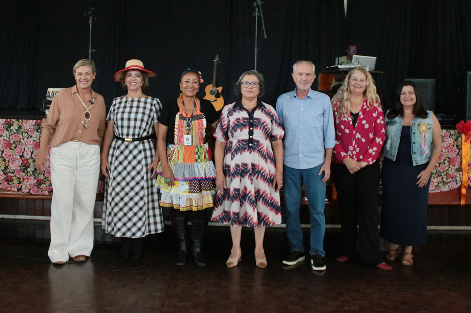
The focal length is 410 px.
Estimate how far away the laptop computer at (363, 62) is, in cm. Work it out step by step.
Endpoints: (351, 60), (375, 63)
Real span ≈ 26.6 cm
Span in the image = √((375 − 351)² + (63 − 60)²) = 24 px
Distance from the camera = focal length × real span / span in the image = 410 × 26.6 / 24 = 454.4 cm
